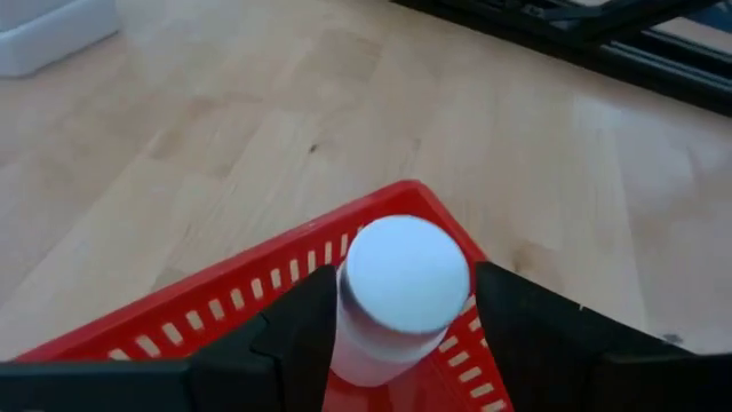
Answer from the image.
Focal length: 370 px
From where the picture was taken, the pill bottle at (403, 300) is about 10 cm away.
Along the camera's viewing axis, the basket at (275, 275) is 13 cm out.
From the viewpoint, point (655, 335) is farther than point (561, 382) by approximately 12 cm.
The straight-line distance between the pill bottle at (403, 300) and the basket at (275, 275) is 5 cm.
